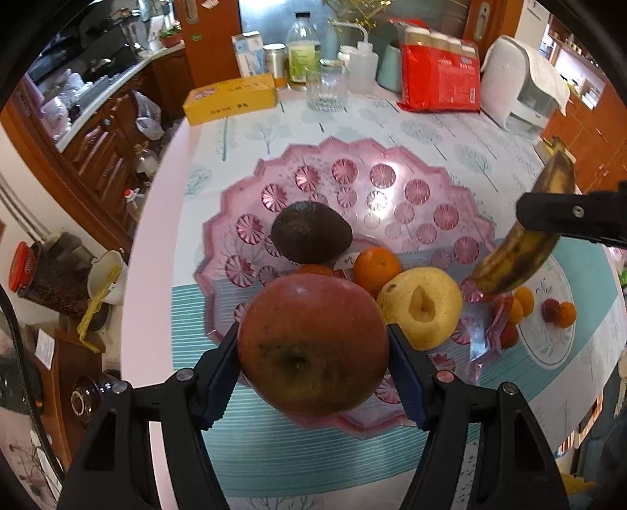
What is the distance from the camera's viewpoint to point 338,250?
0.715 feet

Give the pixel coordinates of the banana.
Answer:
(520, 251)

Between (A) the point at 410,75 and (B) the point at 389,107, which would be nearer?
(A) the point at 410,75

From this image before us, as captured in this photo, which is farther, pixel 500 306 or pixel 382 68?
pixel 382 68

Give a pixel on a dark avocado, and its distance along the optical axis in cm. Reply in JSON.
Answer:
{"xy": [309, 231], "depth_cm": 19.8}

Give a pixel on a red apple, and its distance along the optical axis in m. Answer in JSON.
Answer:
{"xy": [313, 345], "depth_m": 0.079}

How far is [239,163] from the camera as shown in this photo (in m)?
0.320

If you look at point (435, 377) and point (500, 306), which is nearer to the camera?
point (435, 377)

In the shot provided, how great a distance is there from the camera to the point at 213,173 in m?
0.312

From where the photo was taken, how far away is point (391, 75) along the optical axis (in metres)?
0.416

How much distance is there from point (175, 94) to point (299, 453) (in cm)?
221.1

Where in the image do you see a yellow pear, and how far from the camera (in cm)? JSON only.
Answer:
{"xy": [423, 305], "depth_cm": 16.4}

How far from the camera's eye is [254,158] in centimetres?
32.4

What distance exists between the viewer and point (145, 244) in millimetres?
261

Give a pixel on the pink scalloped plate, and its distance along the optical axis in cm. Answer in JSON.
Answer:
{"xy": [352, 184], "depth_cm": 25.7}

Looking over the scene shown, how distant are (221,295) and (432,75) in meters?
0.544

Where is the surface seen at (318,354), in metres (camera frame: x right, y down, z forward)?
(0.002, 0.030, 0.079)

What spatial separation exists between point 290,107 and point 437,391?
49.2 centimetres

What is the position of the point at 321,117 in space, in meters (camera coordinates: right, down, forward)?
(0.016, -0.271, 0.379)

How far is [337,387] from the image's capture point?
7.9cm

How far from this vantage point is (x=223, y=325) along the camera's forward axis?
0.530 ft

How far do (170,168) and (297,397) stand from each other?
395 millimetres
